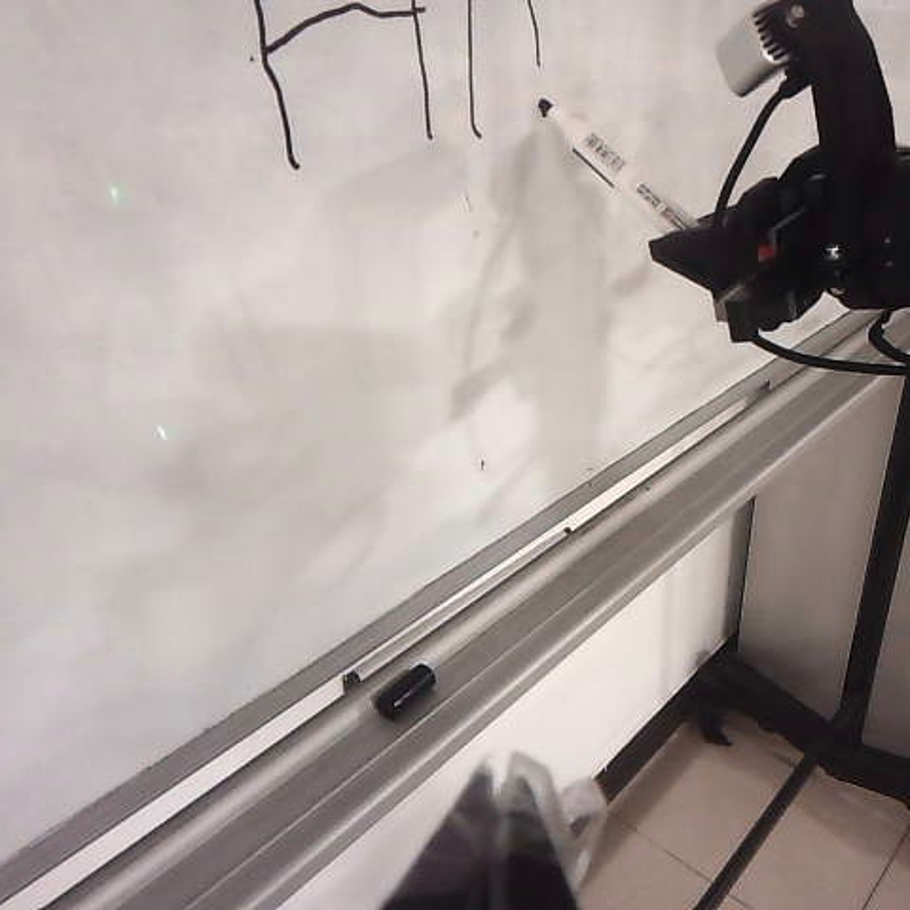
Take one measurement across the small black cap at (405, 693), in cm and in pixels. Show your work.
Real span ≈ 3.7 cm
Edge pixels: (377, 714), (434, 673)
Span in the image = √((434 - 377)² + (714 - 673)²) = 70 px
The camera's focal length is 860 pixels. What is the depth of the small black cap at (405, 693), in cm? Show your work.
Depth = focal length · real span / span in the image = 860 · 3.7 / 70 = 45.5 cm
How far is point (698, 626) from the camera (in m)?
1.600
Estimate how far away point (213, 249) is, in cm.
32.3
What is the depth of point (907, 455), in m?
1.254
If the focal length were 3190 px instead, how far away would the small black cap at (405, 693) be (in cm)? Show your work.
Depth = focal length · real span / span in the image = 3190 · 3.7 / 70 = 168.6 cm
